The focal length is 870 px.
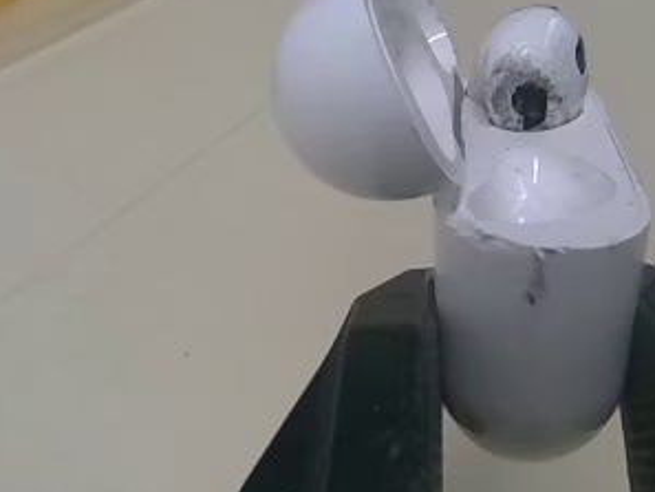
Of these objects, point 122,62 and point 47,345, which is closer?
point 47,345

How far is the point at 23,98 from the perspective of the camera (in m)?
0.419

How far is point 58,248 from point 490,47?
0.255 meters

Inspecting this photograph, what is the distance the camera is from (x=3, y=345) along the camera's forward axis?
274mm

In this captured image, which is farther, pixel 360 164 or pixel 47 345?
pixel 47 345

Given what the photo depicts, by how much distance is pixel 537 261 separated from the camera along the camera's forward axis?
71mm

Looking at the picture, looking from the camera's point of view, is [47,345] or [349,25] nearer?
[349,25]

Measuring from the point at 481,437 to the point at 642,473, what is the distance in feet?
0.053

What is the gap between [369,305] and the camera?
8.3cm

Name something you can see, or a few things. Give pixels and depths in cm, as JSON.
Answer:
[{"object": "white earbud case", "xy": [541, 272], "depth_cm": 7.2}]

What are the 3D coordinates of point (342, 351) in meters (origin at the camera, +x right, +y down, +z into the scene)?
(0.002, 0.009, 0.076)

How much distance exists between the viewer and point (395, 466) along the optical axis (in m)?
0.064

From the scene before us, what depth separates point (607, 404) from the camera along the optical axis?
3.23 inches

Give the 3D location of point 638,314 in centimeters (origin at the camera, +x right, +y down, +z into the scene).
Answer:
(2.9, 0.6, 7.9)

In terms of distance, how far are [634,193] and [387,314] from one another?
0.025 m

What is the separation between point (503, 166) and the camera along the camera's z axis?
7.6cm

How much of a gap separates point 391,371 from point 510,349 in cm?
1.2

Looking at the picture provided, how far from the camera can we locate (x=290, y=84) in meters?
0.077
